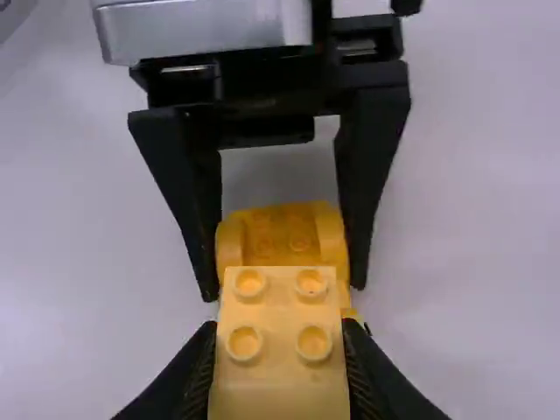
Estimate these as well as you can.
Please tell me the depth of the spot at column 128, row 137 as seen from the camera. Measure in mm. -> Approximately 231 millimetres
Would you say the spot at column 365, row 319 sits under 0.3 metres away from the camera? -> Yes
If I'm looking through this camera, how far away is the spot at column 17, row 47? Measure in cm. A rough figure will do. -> Approximately 30 centimetres
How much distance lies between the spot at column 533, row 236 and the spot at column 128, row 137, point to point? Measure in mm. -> Approximately 247 millimetres
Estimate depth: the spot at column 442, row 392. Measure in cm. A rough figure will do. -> Approximately 14 centimetres
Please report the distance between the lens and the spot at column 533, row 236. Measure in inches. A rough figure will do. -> Approximately 7 inches
